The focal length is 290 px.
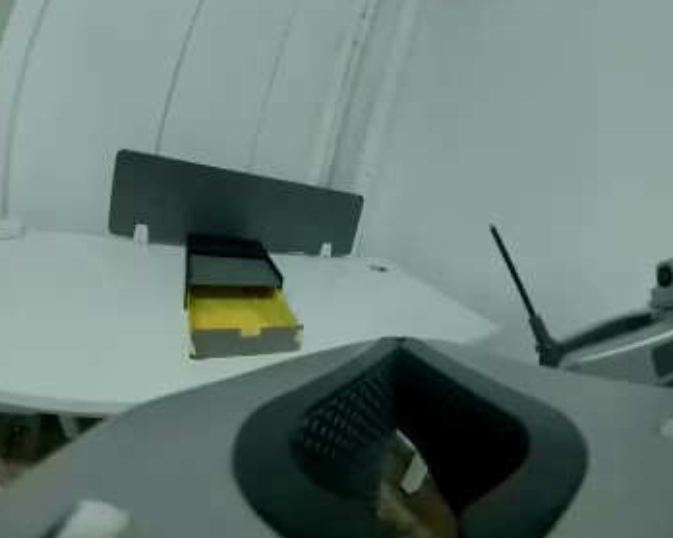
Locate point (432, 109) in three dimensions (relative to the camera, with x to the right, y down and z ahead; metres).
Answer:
(0.379, -0.645, 1.019)

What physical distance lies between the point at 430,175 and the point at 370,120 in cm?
32.7

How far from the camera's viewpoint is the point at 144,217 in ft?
2.541

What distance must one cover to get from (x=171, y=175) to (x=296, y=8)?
707 mm

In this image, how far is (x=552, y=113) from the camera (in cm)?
64.7

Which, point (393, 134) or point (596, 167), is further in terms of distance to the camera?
point (393, 134)

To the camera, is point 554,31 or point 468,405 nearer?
point 468,405

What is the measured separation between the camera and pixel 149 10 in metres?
0.608

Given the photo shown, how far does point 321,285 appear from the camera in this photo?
0.871 metres

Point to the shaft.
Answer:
(523, 295)

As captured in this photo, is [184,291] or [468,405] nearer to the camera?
[468,405]

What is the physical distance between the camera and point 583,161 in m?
0.597

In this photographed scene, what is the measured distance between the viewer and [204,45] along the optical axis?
28.58 inches

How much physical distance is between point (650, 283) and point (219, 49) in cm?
142.0

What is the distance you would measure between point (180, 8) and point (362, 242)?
1074 mm

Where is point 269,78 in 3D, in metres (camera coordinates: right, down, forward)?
(-0.253, -0.627, 0.858)

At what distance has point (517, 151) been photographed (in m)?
0.763

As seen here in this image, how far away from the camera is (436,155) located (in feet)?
3.372
